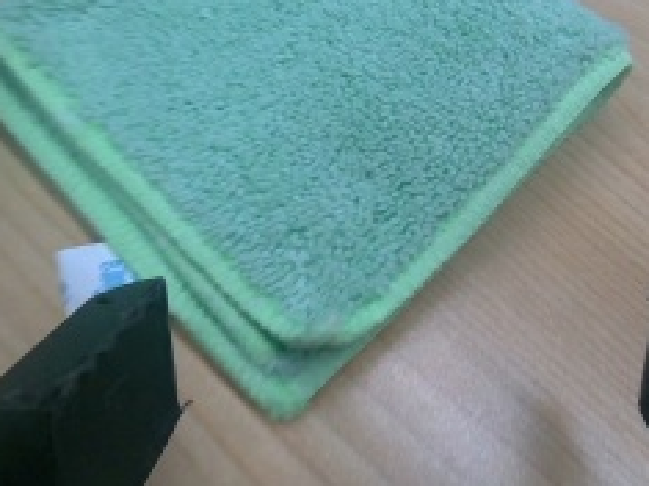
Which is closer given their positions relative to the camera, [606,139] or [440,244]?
[440,244]

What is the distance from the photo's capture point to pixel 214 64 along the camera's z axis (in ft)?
0.494

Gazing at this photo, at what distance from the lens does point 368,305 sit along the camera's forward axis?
0.123 m

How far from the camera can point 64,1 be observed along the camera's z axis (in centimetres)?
15.9

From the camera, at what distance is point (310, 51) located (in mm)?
149

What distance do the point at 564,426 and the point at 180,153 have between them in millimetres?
104

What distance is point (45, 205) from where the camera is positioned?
154 mm

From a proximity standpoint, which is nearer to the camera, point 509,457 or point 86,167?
point 509,457

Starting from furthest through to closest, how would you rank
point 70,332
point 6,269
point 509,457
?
point 6,269 > point 509,457 > point 70,332

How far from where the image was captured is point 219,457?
0.122 meters

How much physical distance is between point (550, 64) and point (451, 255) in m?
0.054

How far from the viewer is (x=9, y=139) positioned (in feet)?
0.541

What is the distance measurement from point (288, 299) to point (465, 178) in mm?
48

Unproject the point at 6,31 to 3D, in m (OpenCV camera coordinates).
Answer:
(-0.078, -0.052, 0.155)

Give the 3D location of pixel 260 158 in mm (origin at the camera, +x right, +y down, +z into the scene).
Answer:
(-14, -19, 139)

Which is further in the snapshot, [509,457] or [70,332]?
[509,457]

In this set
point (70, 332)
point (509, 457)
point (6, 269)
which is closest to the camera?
point (70, 332)

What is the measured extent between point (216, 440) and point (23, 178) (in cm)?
8.7

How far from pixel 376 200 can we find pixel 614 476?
75 millimetres

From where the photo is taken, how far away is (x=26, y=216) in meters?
0.153

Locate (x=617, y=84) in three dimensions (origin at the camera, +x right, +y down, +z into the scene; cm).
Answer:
(7.3, -3.9, 14.7)

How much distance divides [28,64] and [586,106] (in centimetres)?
13.5

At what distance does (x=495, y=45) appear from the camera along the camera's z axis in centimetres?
14.5
